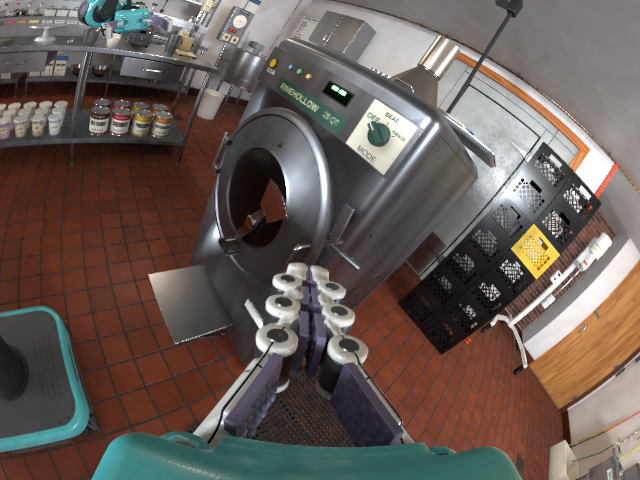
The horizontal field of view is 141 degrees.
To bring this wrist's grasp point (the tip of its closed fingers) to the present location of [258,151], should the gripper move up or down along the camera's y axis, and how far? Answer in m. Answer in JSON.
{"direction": "up", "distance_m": 0.291}

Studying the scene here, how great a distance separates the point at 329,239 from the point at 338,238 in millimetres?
21

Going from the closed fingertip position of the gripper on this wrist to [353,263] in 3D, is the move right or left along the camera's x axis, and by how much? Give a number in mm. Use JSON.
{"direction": "right", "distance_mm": 77}

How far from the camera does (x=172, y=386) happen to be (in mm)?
854

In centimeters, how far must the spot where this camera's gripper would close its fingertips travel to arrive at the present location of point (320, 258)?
50.4

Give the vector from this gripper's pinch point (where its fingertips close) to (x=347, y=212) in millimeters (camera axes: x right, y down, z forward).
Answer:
(65, -88, 389)

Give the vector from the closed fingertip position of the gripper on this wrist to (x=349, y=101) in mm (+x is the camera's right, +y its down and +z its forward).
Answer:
(76, -348, 389)

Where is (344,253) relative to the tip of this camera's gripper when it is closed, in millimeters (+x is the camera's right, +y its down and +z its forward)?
(60, -2, 399)

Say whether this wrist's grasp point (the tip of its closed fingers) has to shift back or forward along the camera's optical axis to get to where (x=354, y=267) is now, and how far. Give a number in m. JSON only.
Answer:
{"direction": "forward", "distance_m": 0.383}

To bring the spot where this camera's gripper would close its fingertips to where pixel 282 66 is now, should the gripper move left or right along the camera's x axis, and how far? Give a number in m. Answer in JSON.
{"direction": "left", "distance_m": 0.105}

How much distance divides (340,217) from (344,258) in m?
0.087

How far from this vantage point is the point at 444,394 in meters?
1.615

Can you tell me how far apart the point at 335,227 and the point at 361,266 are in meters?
0.102

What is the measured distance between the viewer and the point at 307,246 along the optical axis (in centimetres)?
62.3

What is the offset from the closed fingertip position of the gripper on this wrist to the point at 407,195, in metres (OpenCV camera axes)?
(0.221, -0.138, 0.453)

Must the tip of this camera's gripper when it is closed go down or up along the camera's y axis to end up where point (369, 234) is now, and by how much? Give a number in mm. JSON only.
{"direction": "up", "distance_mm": 44}

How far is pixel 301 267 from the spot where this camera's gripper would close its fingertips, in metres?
0.015

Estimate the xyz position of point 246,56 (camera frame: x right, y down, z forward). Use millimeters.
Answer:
(-1034, -2582, 2919)

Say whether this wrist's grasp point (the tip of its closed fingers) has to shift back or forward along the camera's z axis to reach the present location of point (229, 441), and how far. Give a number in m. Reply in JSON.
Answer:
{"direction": "back", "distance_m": 0.110}

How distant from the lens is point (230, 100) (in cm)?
406.9
